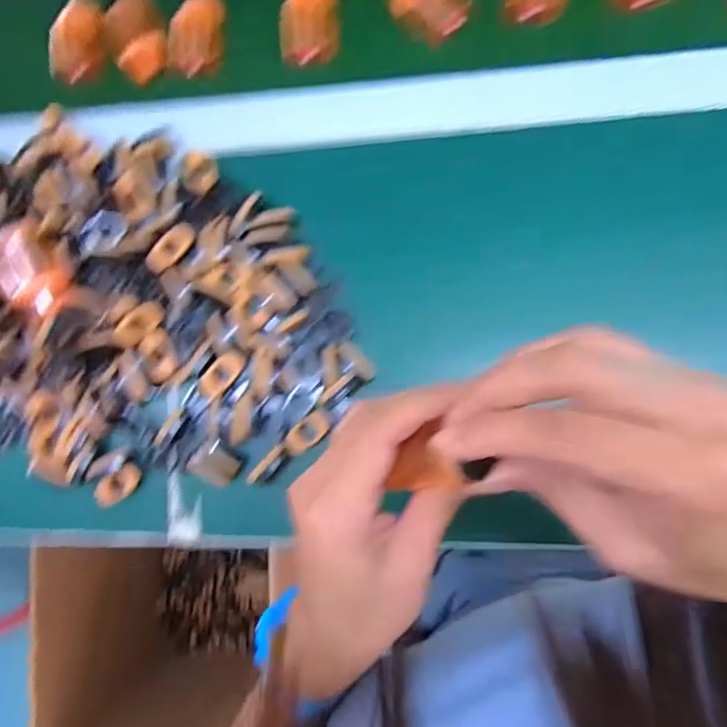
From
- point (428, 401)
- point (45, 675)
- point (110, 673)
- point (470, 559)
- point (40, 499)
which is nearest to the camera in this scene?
point (428, 401)

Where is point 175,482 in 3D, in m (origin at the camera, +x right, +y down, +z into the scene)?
(-0.141, 0.089, 0.366)

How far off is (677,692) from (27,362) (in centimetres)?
40.6

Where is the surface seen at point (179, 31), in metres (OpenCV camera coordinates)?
(-0.145, -0.261, 0.396)

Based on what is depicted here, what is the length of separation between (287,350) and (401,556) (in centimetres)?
18.7

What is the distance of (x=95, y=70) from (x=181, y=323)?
0.800ft

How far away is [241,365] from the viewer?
1.177 ft

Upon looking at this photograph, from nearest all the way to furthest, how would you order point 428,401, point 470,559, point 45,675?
1. point 428,401
2. point 470,559
3. point 45,675

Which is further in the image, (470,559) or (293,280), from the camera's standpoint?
(470,559)

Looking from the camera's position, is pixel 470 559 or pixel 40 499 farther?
pixel 470 559

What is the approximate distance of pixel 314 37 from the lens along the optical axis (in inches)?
15.35

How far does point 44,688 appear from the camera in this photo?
68.5 centimetres

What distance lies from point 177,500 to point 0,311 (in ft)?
0.62

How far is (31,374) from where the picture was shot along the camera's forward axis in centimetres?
35.4

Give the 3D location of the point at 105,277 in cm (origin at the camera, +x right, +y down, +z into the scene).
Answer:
(-19.0, -6.3, 36.1)

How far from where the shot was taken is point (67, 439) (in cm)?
36.1

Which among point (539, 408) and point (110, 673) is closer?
point (539, 408)

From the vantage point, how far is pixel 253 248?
0.37 m

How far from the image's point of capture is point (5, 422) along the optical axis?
1.205ft

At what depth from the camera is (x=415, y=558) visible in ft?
0.68

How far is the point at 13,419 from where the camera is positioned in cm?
36.6

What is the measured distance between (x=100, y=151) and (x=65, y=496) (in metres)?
0.27
